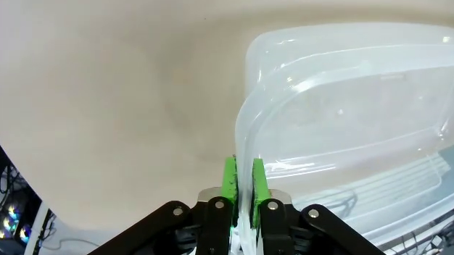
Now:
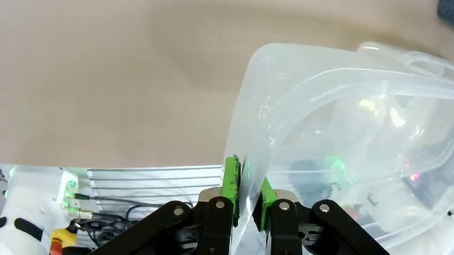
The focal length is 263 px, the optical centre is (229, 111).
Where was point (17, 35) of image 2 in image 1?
[241, 51]
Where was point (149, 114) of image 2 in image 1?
[392, 119]
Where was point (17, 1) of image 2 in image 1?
out of view
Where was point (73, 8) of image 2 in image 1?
[333, 6]
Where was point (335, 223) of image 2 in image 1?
on the gripper
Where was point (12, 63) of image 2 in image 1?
[231, 92]
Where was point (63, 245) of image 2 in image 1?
out of view
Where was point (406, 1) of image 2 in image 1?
out of view
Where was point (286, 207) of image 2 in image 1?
on the gripper
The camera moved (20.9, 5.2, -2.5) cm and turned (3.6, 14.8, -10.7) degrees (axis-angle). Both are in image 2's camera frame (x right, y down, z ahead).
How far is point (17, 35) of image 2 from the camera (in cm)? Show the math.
In image 1: (241, 51)
Lens distortion: too large to triangulate
Depth by eye ≈ 22.3 cm
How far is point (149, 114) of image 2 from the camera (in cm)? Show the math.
In image 1: (392, 119)
Lens distortion: too large to triangulate
Depth by eye ≈ 32.2 cm
